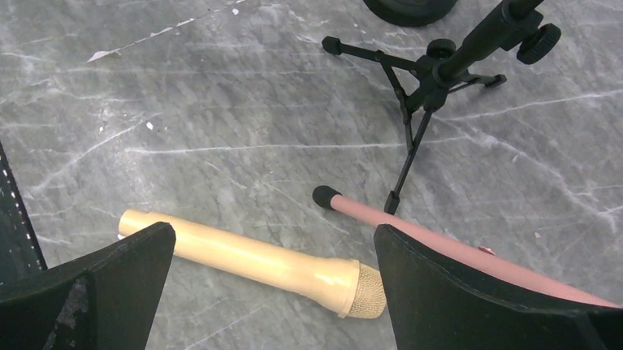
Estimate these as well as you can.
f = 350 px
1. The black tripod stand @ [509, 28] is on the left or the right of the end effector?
Right.
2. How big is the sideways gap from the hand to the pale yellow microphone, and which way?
Right: 5.0 cm.
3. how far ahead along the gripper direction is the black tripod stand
~10.4 cm.
